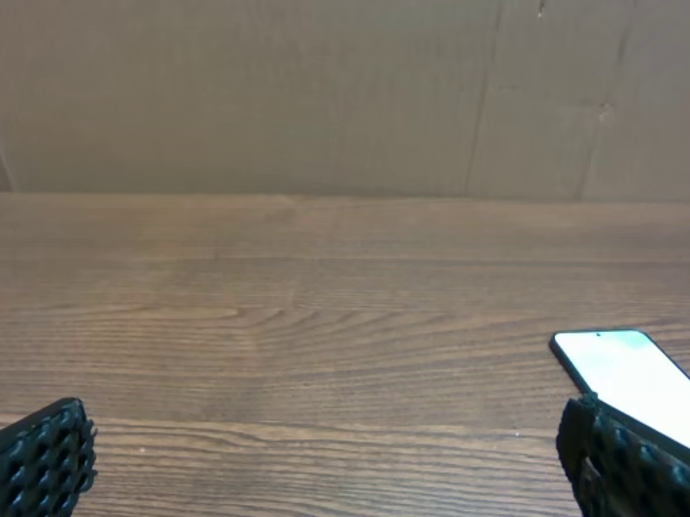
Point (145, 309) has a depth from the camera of 40 centimetres.
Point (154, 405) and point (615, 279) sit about 42 centimetres from each other.
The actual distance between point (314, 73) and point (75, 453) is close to 54 centimetres.
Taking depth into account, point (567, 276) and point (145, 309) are 39 centimetres apart.
